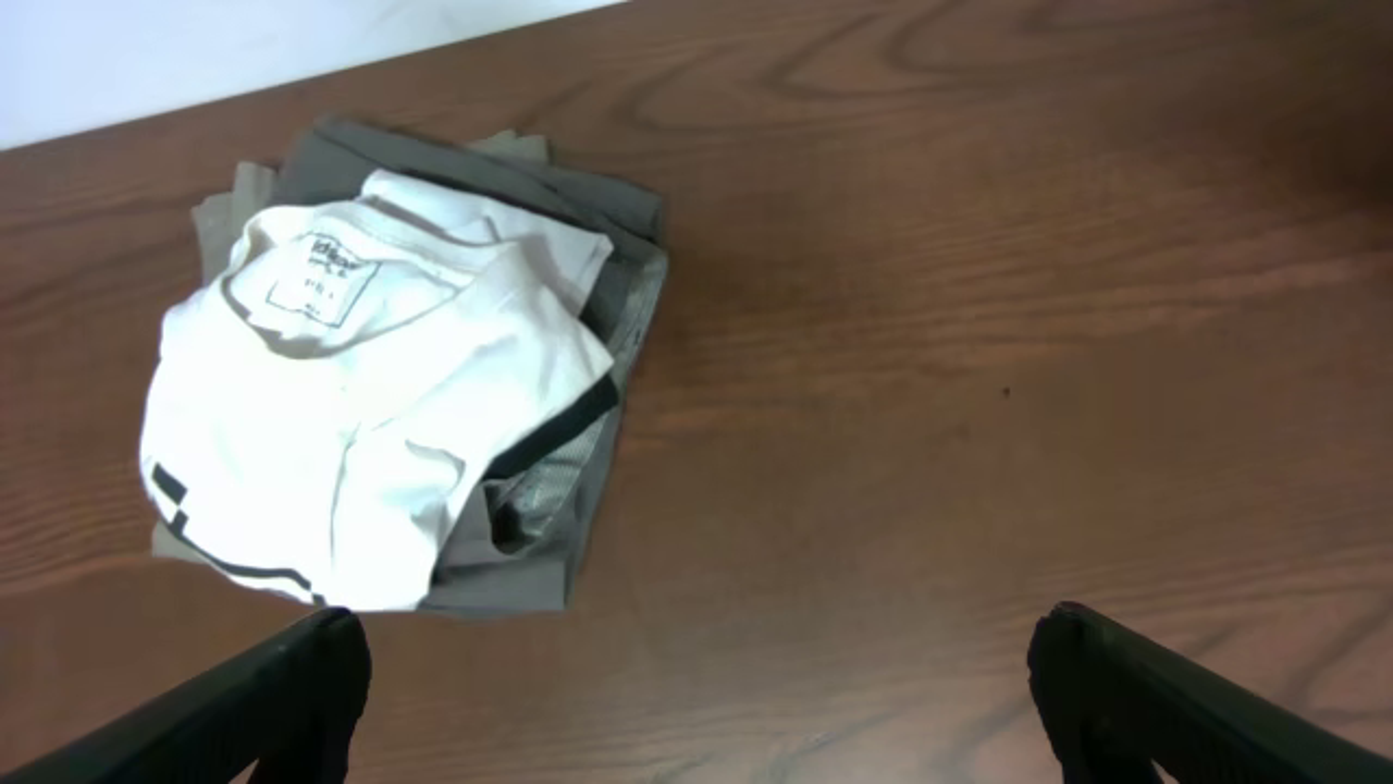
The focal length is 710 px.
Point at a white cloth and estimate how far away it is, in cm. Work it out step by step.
Position in the image: (379, 349)
Opposite edges: (209, 560), (499, 204)
Size in the image = √((499 − 209)² + (560 − 204)²) = 459 px
True size ≈ 22.7 cm
Distance = focal length × true size ÷ size in the image = 710 × 22.7 ÷ 459 = 35.1 cm
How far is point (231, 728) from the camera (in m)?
0.069
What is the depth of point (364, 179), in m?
0.439
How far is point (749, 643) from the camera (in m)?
0.417
